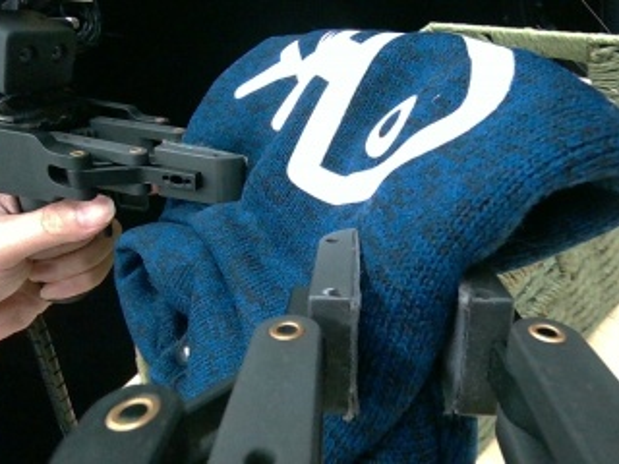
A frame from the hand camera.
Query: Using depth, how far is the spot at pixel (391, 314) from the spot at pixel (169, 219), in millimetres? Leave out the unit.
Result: 156
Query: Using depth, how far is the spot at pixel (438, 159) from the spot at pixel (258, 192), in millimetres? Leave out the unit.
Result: 90
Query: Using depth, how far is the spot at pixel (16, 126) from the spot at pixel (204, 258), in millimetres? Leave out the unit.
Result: 115
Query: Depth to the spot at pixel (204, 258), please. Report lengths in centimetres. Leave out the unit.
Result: 15.7
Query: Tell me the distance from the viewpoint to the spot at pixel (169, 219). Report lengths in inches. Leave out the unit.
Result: 8.2
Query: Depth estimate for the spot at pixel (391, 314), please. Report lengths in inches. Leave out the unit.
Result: 3.1
